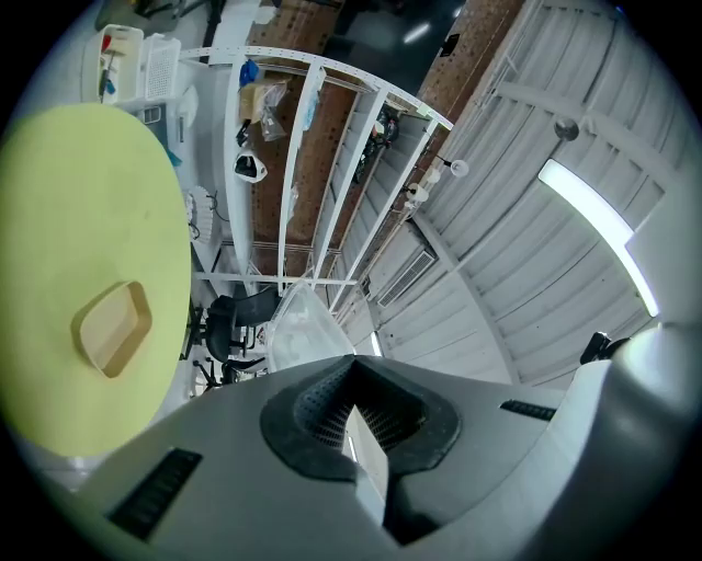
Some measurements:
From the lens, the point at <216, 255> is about 70.5 in away.
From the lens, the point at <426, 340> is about 87.7 in away.
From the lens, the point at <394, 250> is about 99.1 in away.
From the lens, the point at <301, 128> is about 31.8 in away.
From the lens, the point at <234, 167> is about 35.1 in away.
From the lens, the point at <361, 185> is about 72.8 in away.
